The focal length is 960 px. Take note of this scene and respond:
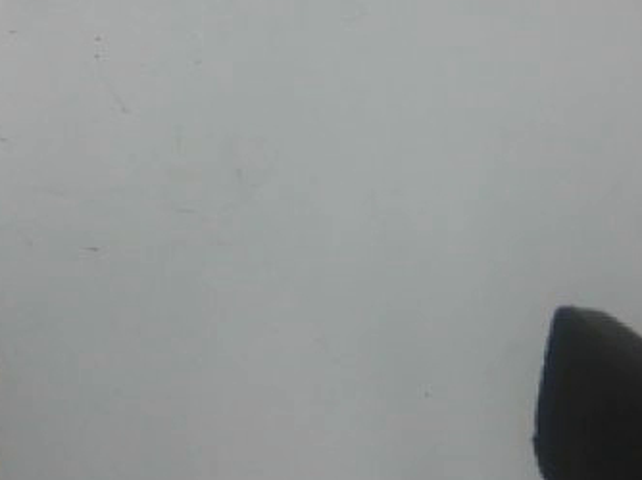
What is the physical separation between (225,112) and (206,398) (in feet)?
0.487

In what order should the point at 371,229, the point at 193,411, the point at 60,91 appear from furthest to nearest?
the point at 60,91 > the point at 371,229 > the point at 193,411

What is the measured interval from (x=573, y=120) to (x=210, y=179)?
17.4 cm

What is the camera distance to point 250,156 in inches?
17.56

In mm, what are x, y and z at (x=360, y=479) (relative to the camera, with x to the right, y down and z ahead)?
(14, 86, 362)

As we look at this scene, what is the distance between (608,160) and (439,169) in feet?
0.253

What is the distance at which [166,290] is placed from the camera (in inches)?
15.95

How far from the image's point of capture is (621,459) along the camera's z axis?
0.103 metres

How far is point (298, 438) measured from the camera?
0.370 metres

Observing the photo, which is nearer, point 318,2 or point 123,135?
point 123,135

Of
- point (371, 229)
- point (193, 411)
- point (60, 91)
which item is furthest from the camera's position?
point (60, 91)

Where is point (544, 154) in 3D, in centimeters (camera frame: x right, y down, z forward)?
(10.3, -4.0, 44.8)

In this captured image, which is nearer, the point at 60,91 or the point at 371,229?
the point at 371,229

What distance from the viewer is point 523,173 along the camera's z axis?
0.442 m

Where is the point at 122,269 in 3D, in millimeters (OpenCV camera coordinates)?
(-85, 13, 411)

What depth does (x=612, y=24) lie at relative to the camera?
0.497 meters

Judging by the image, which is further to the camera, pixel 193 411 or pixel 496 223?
pixel 496 223

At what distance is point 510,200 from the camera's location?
43.3 centimetres

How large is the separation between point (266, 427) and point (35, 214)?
5.74 inches

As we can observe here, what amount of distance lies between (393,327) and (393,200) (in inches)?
2.52

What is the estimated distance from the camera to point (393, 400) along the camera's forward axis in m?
0.379

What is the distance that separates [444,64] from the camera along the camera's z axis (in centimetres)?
48.1

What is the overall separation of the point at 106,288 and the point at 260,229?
2.79 inches
